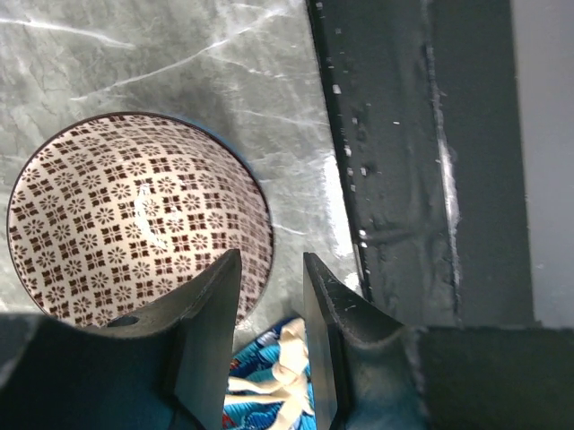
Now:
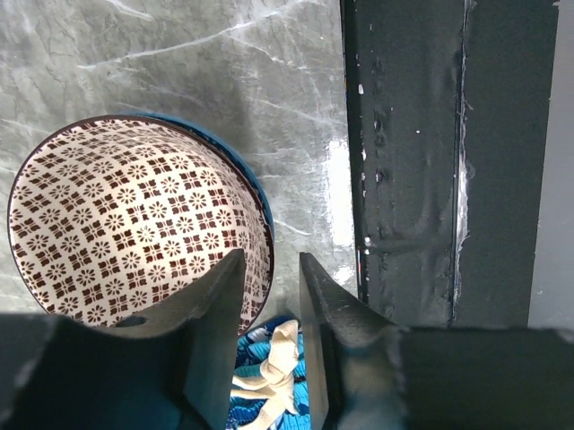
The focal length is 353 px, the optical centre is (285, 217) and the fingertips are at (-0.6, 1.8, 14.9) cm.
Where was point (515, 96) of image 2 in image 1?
[484, 78]
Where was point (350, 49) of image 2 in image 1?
[321, 53]
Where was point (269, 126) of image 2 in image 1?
[254, 134]
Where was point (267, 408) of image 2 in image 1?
[284, 412]
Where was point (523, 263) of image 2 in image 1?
[518, 239]
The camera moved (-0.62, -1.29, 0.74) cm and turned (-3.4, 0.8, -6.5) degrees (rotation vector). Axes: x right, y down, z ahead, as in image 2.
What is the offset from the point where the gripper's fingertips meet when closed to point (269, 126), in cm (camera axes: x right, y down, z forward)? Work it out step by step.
Same point in image 1: (254, 134)
Lens distortion: small
Corrected for the turn = (254, 134) rotated by (3.4, -0.8, 6.5) degrees = (259, 108)
Parallax in y = 108 - 126 = -18 px
Pixels from centre = 108 - 217 = -109 px
Depth = (focal length * move down - pixels from centre * move ahead) / parallax = (353 * (-1.29) - (-109) * 0.74) / (-18) = (-455.37 - (-80.66)) / (-18) = -374.71 / (-18) = 20.8 cm
Right of the camera = (x - centre x) * depth / focal length = (269 - 285) * 20.8 / 353 = -0.9 cm
Down from the camera = (y - centre y) * depth / focal length = (126 - 217) * 20.8 / 353 = -5.4 cm
Offset = (right, down, depth) - fingertips = (-0.9, -5.4, 20.8) - (-0.6, 1.8, 14.9) = (-0.3, -7.2, 5.9) cm
Is that point where the fingertips would close? no
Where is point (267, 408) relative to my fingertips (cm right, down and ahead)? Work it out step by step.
Same point in image 1: (284, 412)
Lens distortion: small
Corrected for the turn = (284, 412) rotated by (3.4, -0.8, 6.5) degrees = (259, 384)
Parallax in y = 384 - 408 = -24 px
Pixels from centre = 384 - 217 = 167 px
Depth = (focal length * move down - pixels from centre * move ahead) / parallax = (353 * (-1.29) - 167 * 0.74) / (-24) = (-455.37 - 123.58) / (-24) = -578.95 / (-24) = 24.1 cm
Right of the camera: about -1.2 cm
Down from the camera: about 13.3 cm
Offset = (right, down, depth) - fingertips = (-1.2, 13.3, 24.1) - (-0.6, 1.8, 14.9) = (-0.6, 11.5, 9.2) cm
Is that point where the fingertips would close? no
